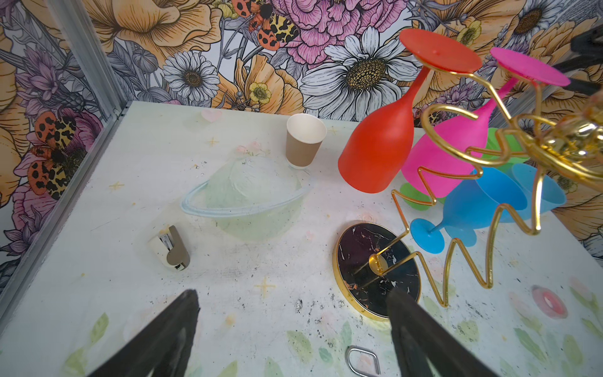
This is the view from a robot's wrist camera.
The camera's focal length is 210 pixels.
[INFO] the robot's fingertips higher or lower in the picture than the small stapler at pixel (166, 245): lower
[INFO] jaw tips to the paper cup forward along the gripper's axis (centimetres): 39.9
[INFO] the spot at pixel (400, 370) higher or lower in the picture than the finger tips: lower
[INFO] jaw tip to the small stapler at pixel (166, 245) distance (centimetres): 30.3
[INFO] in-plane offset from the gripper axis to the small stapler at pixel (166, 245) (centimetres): left: 19.1; down: 13.9
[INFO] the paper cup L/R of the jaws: right
